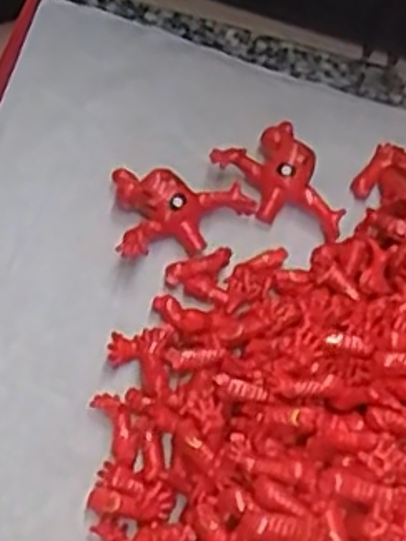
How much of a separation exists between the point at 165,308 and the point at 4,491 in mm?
75

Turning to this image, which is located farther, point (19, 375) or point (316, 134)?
point (316, 134)

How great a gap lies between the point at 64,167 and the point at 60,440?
97 millimetres

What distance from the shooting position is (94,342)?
0.298 meters

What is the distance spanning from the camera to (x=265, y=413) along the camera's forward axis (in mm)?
276

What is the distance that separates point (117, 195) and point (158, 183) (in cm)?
1.7

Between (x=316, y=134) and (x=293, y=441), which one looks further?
(x=316, y=134)

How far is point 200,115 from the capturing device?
0.349 m

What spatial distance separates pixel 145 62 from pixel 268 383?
138 millimetres

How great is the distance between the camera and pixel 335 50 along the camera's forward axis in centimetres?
37.0

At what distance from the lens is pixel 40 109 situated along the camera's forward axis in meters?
0.335

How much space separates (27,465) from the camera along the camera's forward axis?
0.278 meters

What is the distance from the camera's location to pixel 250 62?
36.2 centimetres

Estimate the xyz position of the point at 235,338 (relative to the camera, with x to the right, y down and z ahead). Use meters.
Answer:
(0.010, 0.021, 0.301)

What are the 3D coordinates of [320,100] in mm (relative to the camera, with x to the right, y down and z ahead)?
(43, -63, 359)

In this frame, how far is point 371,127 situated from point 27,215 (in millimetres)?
129

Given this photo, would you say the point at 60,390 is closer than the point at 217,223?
Yes

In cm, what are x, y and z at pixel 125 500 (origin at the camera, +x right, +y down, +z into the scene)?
(-2.2, 6.4, 27.1)

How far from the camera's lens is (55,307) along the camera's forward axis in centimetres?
30.4

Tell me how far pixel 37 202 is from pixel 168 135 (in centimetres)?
5.4

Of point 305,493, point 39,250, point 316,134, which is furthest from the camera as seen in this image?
point 316,134

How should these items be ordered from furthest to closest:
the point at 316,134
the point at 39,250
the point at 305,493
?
1. the point at 316,134
2. the point at 39,250
3. the point at 305,493

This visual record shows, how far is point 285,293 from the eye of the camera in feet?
1.024
